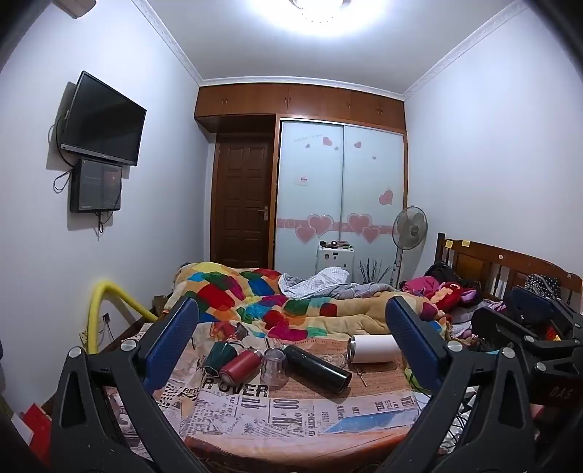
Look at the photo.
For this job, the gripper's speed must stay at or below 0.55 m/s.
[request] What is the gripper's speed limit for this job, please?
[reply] 0.55 m/s
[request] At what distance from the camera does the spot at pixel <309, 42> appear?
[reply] approximately 1.45 metres
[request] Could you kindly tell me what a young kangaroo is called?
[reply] A joey
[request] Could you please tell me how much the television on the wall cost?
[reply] I can't tell its price.
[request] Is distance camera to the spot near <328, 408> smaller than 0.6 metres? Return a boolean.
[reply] true
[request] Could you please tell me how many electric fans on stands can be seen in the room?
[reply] There is one fan on a stand.
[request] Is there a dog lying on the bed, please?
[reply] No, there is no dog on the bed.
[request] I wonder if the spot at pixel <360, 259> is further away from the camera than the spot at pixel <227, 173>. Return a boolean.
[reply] false
